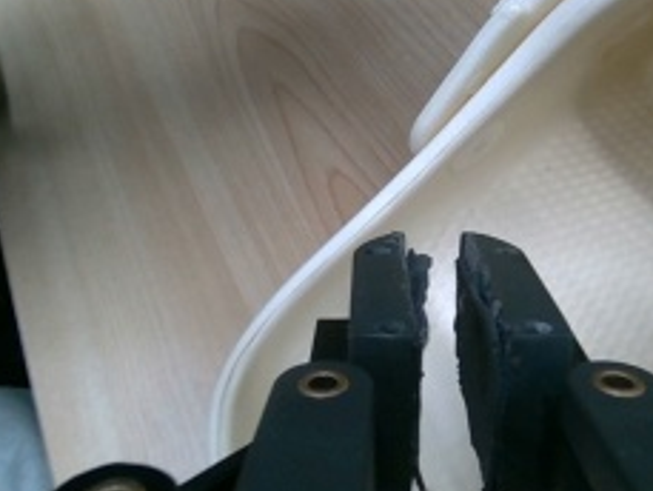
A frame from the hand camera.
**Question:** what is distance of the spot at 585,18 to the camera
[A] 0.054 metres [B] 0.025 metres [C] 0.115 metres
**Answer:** C

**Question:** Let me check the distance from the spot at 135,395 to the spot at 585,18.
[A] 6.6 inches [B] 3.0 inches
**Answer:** A

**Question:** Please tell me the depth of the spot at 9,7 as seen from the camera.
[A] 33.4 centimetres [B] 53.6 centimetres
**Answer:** A

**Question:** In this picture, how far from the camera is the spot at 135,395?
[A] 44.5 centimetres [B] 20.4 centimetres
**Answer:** B

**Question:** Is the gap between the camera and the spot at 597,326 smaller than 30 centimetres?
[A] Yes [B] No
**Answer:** A

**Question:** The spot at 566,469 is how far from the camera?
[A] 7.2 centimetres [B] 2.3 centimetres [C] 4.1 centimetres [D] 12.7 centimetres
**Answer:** A

